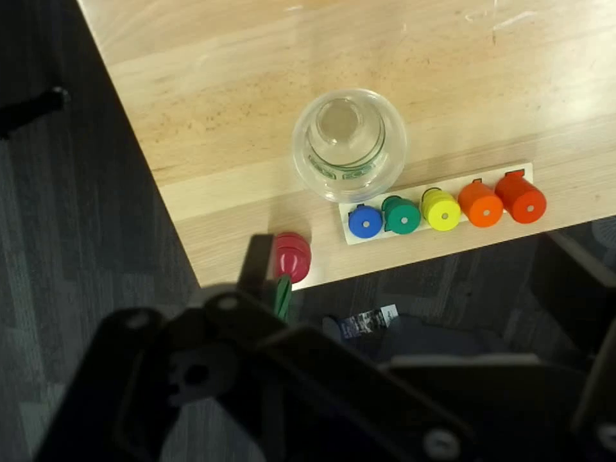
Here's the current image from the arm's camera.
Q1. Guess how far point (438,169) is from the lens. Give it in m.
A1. 0.52 m

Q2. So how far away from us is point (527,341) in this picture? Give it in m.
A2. 1.60 m

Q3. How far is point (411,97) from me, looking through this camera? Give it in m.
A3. 0.49 m

